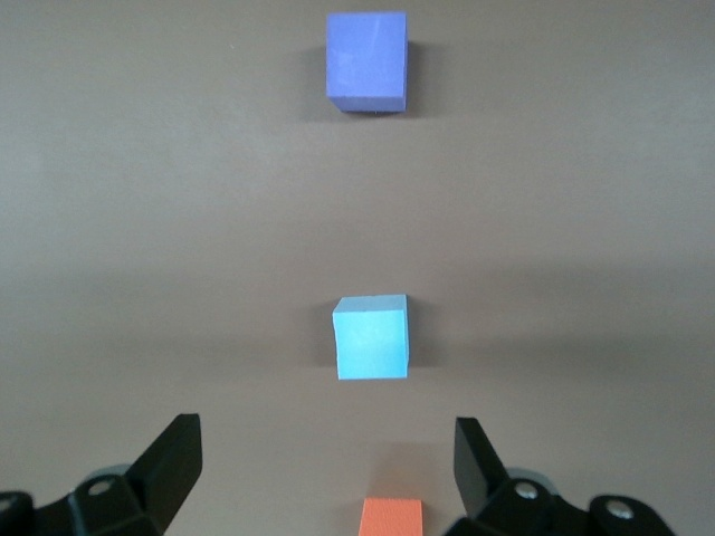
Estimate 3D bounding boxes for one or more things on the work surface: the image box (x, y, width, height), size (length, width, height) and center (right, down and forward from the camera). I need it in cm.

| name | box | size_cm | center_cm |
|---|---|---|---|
| light blue cube | [326, 12, 82, 101] | [6.7, 6.0, 5.9] | [1.0, -16.4, 35.6] |
| light blue cube | [333, 295, 76, 85] | [6.3, 6.1, 6.2] | [1.5, 5.8, 39.2] |

